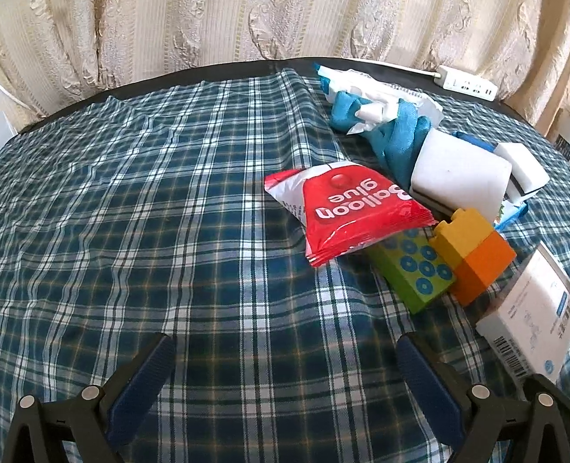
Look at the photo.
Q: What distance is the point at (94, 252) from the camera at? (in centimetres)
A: Approximately 13.9 centimetres.
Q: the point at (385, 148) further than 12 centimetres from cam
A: yes
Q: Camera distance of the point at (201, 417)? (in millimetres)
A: About 87 millimetres.
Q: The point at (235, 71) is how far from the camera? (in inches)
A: It's about 13.9 inches away.
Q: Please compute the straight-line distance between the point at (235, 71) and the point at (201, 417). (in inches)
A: About 16.5 inches, straight-line.
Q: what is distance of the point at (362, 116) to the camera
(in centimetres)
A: 14.7 centimetres, roughly.
